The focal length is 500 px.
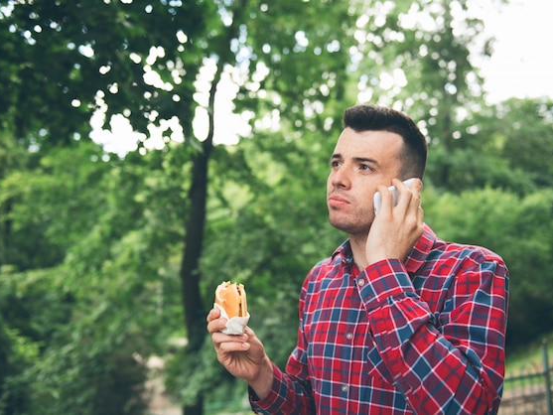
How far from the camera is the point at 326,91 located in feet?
27.3

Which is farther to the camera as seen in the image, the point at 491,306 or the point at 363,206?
the point at 363,206

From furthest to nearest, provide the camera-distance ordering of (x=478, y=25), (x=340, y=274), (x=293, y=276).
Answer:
(x=478, y=25) > (x=293, y=276) > (x=340, y=274)

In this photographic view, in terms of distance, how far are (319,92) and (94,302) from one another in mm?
6565

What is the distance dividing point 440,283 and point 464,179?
20.2 meters

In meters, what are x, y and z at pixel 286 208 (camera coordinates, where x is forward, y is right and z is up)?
(8.18, 0.16, -0.02)

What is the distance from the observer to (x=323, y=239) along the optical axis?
25.3 feet

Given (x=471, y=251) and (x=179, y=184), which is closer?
(x=471, y=251)

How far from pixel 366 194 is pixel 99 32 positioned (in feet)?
7.86

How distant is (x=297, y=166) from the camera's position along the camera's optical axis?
8.53m

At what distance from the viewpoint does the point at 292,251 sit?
7.80 metres

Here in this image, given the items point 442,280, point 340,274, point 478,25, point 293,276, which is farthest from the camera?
point 478,25

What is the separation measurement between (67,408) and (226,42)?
21.4 feet

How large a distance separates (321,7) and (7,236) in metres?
17.9

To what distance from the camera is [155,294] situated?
29.3 feet

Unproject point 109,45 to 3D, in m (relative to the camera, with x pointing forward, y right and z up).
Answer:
(3.38, -1.15, 1.12)

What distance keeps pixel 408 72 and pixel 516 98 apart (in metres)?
13.8

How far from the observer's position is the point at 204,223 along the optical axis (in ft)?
27.9

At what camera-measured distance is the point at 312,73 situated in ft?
26.3

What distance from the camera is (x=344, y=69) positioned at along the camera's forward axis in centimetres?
847

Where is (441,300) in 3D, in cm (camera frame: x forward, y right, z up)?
(167, 55, -31)

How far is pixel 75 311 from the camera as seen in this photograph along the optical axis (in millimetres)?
12793

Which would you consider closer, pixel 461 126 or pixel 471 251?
pixel 471 251
